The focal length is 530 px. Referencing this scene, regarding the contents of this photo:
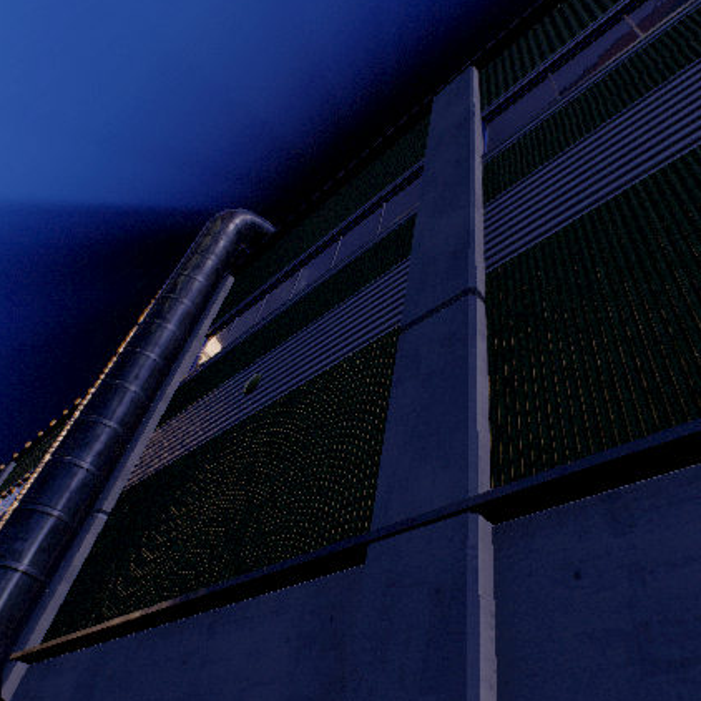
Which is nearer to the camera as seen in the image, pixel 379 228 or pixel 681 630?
pixel 681 630

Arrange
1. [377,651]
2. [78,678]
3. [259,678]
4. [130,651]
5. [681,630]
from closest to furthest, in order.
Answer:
[681,630], [377,651], [259,678], [130,651], [78,678]

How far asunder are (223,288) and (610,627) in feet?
43.8

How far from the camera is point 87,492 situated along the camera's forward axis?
323 inches

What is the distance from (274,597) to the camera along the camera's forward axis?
15.3ft

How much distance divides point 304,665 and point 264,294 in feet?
29.9

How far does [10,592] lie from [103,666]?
69.2 inches

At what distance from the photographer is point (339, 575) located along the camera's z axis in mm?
4236

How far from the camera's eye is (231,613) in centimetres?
498

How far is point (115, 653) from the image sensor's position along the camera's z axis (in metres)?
6.15

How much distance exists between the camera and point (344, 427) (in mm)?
5701

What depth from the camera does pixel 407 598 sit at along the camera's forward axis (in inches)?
130

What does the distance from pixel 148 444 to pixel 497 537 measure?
29.4 ft

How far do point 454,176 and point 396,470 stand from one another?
4825mm

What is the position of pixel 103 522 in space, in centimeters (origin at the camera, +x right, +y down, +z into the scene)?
(-438, 310, 959)

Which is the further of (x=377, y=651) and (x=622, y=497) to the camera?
(x=377, y=651)

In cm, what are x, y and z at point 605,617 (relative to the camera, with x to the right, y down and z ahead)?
(132, 138, 257)

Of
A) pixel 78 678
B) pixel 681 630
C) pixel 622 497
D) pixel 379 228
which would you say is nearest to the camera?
pixel 681 630

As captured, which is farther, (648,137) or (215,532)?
(215,532)

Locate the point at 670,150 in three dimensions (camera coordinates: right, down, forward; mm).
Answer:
(2872, -1779, 4724)

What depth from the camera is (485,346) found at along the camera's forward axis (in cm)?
479

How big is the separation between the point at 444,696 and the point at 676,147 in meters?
4.81

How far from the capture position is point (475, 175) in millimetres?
7185
